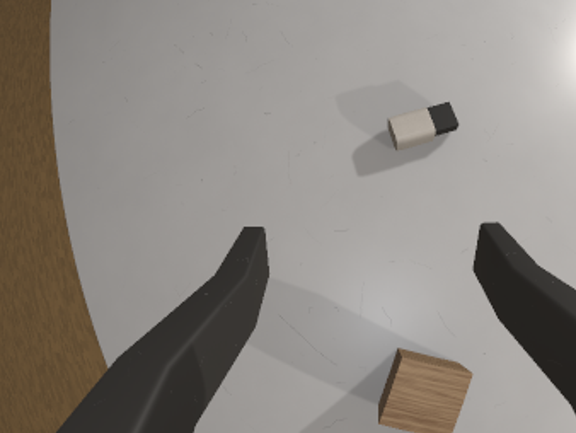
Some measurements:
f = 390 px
Which one is less deep in the scene, the block at 423,394 or the spot at pixel 433,324?
[A] the block at 423,394 [B] the spot at pixel 433,324
Answer:
A
Estimate the true distance between the block at 423,394 and the plug at 421,125.
[A] 24 centimeters [B] 16 centimeters
Answer:
B
Do you think the plug at 421,125 or the spot at pixel 75,300 is closer to the camera?
[A] the spot at pixel 75,300 [B] the plug at 421,125
Answer:
B
